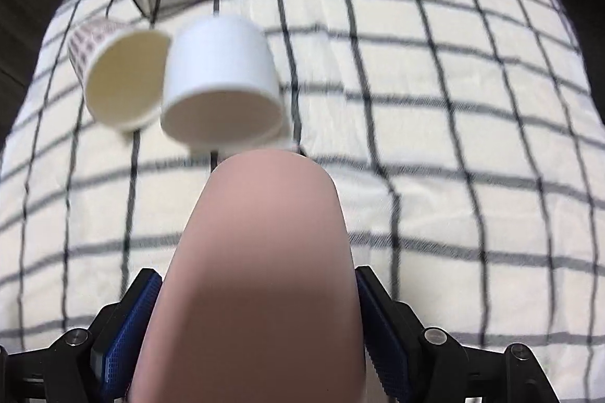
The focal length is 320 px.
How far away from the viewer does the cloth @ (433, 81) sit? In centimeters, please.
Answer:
18.8 cm.
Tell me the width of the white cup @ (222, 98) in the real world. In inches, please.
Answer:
2.4 in.
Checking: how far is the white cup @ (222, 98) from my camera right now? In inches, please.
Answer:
6.0 in.
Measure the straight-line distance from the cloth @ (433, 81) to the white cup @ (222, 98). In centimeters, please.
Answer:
14.7 cm.
